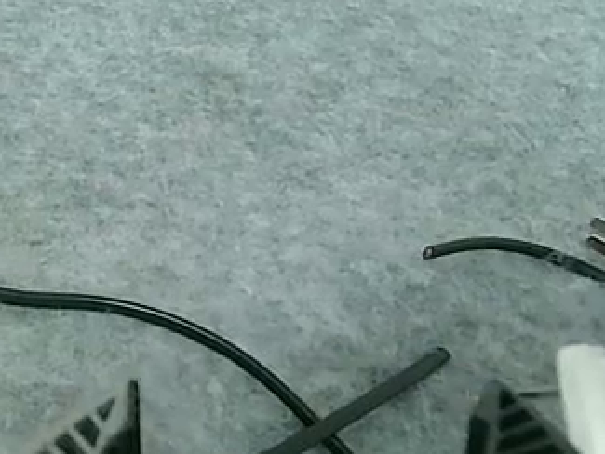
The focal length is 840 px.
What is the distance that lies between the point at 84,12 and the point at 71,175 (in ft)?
0.32

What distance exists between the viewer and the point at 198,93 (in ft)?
1.10

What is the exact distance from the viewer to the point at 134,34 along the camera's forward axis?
348 mm

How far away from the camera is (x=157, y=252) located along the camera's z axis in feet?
0.89

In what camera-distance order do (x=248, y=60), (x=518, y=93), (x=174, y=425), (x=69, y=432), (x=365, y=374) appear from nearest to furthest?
(x=69, y=432), (x=174, y=425), (x=365, y=374), (x=248, y=60), (x=518, y=93)

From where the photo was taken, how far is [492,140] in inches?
14.99

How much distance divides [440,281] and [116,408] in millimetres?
211

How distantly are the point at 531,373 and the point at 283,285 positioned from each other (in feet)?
0.29

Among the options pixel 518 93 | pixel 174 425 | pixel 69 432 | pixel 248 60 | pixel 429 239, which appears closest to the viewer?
pixel 69 432

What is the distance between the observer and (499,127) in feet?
1.28

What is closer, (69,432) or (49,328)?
(69,432)

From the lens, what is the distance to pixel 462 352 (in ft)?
0.94

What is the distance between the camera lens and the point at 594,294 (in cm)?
33.2

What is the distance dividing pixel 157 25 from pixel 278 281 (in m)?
0.14

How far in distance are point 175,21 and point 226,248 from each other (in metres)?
0.13

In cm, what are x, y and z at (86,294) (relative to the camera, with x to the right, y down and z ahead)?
(-6.6, 2.1, 25.1)

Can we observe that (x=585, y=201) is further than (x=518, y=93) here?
No

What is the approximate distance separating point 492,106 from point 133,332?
22.3 cm

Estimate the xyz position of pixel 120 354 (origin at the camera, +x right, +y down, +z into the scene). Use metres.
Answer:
(-0.053, 0.037, 0.240)

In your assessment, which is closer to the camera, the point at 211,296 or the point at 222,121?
the point at 211,296

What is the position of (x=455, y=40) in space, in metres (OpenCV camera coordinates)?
(0.075, -0.093, 0.432)

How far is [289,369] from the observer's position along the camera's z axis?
258 mm

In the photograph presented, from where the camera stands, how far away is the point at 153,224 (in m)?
0.28
